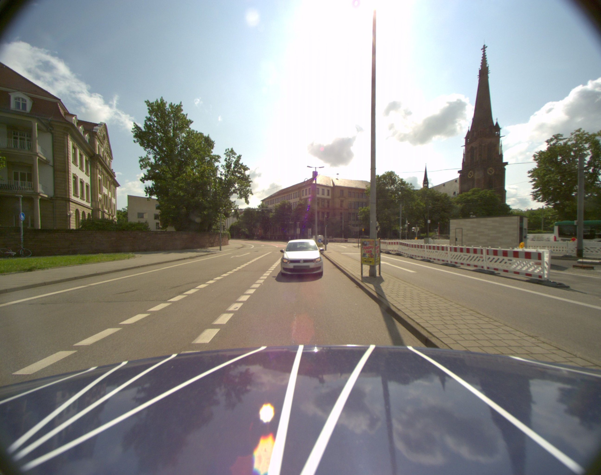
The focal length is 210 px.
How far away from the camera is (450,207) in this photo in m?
58.9

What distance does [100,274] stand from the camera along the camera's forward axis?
9903 mm

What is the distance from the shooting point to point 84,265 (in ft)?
39.1

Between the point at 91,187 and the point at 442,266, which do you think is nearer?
the point at 442,266

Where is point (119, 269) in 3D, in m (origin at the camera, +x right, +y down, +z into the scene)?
(-9.90, 1.60, 11.48)

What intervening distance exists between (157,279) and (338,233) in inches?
2399

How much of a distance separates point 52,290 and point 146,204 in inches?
3140

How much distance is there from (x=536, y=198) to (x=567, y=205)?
4.12 metres

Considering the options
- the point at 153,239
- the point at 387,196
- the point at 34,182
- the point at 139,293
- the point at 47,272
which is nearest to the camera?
the point at 139,293

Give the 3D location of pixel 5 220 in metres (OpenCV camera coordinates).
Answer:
(-32.97, -2.15, 23.49)

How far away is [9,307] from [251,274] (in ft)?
22.4

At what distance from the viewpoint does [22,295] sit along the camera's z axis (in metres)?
6.87

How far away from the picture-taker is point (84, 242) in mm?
18771

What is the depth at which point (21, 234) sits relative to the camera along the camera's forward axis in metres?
16.2

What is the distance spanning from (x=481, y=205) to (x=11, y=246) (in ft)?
333

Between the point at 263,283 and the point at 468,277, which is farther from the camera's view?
the point at 468,277

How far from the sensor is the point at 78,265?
38.7 feet

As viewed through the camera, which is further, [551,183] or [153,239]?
[551,183]

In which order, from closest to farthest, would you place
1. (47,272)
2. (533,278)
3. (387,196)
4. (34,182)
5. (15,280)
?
1. (533,278)
2. (15,280)
3. (47,272)
4. (34,182)
5. (387,196)

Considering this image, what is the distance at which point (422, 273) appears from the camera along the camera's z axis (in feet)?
30.9

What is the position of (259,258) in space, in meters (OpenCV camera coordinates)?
(-3.31, 1.47, 16.45)

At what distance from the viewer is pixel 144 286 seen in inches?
307

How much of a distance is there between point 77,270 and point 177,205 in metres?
20.5
